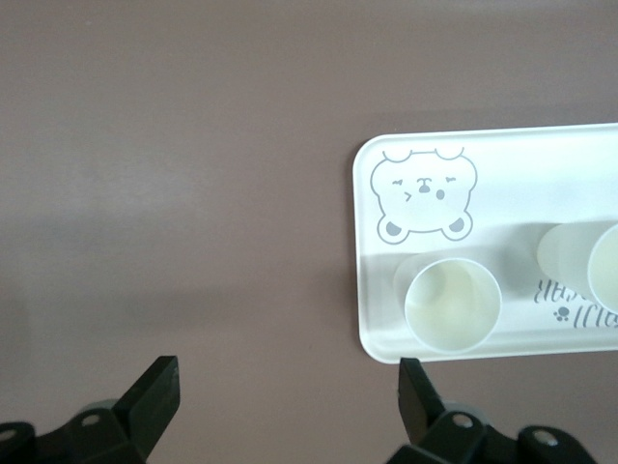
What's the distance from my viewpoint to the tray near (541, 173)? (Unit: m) 0.360 metres.
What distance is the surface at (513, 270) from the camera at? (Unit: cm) 37.2 centimetres.
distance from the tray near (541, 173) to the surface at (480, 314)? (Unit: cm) 15.5 centimetres.
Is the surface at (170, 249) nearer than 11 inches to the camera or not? No.
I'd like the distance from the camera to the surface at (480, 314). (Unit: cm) 32.1 centimetres.
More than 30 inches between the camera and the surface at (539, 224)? No.
